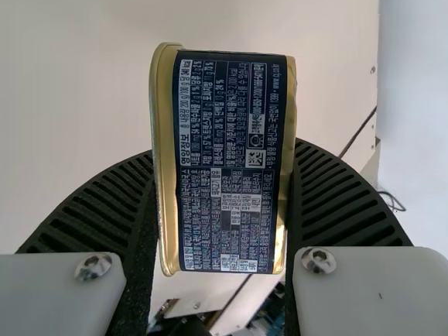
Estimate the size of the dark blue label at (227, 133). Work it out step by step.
Actual size ≈ 8.0 cm
Endpoints: (222, 270), (230, 53)
Size in the image = sqrt((230 - 222)^2 + (270 - 53)^2) = 217 px
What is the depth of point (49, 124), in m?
0.201
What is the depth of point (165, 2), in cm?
21.6
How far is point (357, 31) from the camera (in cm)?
44.9
